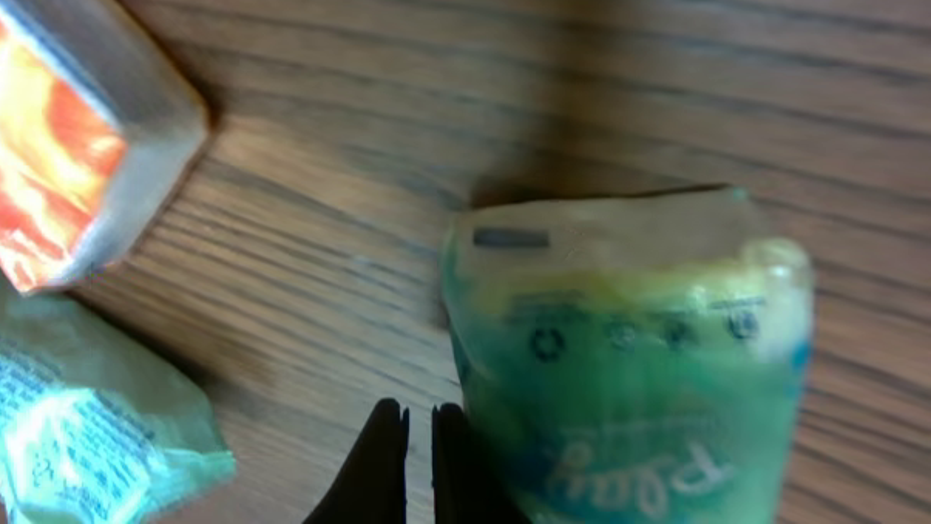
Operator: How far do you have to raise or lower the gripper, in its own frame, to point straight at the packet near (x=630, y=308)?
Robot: Up 34mm.
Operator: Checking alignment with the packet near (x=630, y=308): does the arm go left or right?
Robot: Right.
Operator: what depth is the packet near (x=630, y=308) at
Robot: Approx. 69mm.
